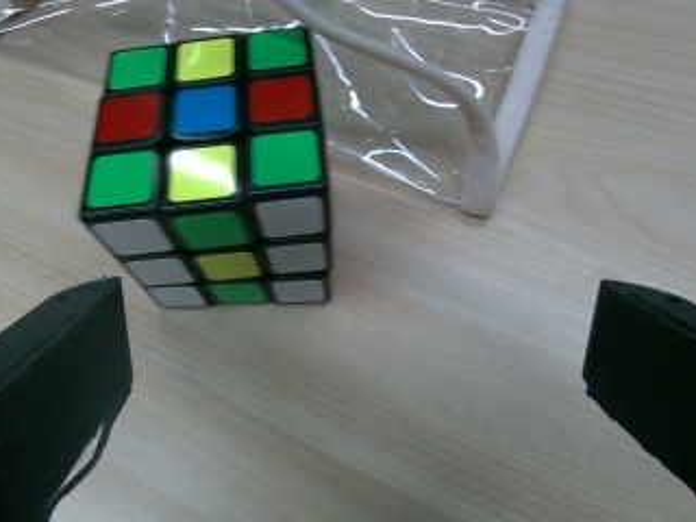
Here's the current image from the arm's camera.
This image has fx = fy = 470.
How far is the surface at (381, 220) from where the picture was taken in cm? Tell me briefly.
Looks like 16.4 cm.
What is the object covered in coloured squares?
A Rubik's cube
the depth at the surface at (366, 138) in cm? Tell me briefly.
Maybe 18.1 cm.
Is the cube at (205, 177) less than 8 cm out from the lens? Yes or no?
No
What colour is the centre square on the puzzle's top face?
Blue
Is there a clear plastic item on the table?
Yes, a clear plastic item lies on the table.
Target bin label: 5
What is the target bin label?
The target bin label is 5.
